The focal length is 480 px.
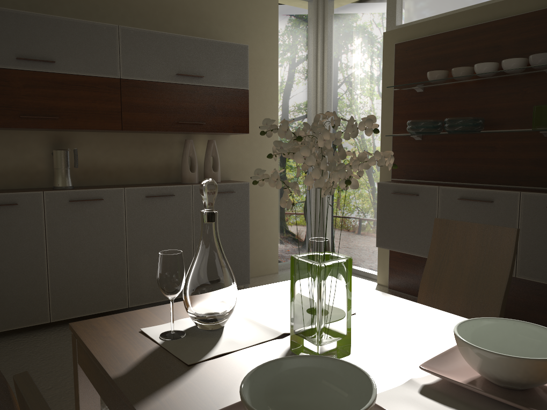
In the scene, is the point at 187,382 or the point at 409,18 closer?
the point at 187,382

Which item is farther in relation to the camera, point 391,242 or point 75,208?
point 391,242

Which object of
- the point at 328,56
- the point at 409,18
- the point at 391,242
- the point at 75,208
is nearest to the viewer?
the point at 75,208

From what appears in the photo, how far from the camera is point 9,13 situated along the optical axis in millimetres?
3172

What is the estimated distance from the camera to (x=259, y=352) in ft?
3.95

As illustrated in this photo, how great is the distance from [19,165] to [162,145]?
115 cm

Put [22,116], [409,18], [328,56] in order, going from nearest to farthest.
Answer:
1. [22,116]
2. [409,18]
3. [328,56]

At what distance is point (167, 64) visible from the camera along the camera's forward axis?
3.83 metres

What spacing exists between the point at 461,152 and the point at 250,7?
242 centimetres

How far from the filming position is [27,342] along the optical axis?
10.7 feet

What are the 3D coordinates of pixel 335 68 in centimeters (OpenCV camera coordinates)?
(67, -147, 513)

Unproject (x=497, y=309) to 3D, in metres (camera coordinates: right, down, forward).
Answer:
(0.81, 0.38, 1.72)

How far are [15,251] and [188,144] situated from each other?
160 cm

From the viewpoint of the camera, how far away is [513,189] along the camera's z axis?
3.24 meters

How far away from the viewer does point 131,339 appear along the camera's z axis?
1291mm

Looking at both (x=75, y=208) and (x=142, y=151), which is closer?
(x=75, y=208)

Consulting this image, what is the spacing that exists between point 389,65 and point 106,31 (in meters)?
2.46

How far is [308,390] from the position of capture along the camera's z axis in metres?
0.91

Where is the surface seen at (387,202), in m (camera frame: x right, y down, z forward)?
(0.96, -0.02, 4.01)

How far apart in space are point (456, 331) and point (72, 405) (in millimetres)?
2139

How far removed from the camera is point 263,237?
494cm

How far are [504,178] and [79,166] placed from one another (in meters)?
3.29

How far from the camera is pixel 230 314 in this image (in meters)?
1.35
